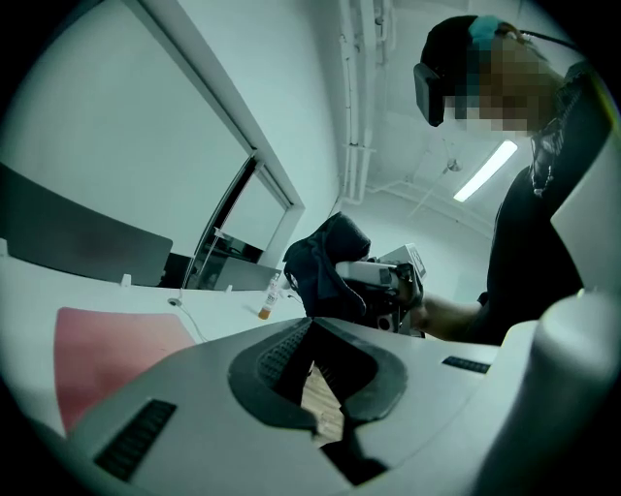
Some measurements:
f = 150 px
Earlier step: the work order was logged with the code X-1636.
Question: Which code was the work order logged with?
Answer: The work order was logged with the code X-1636.

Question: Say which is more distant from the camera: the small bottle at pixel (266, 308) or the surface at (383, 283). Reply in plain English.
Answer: As for the small bottle at pixel (266, 308) and the surface at (383, 283), the farther away is the small bottle at pixel (266, 308).

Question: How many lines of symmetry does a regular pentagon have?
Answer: A regular pentagon has five lines of symmetry.

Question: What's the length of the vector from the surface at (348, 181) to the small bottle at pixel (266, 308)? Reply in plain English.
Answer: The estimated distance from the small bottle at pixel (266, 308) to the surface at (348, 181) is 217.9cm.

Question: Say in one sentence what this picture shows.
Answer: A wide-angle view over a pale gripper with dark jaws shows a person in dark clothes wearing head-mounted gear beside a white table.

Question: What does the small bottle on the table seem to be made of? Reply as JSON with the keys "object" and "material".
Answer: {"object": "small bottle", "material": "plastic"}

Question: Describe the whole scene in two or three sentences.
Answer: A fisheye camera looks out over a light-coloured gripper with black jaws in a room with white walls, ceiling pipes and a bright strip light. On the right, a person in dark clothing with a blurred face reaches toward a dark object and some equipment. On the left are a flat pink surface and a white table with a small bottle on it.

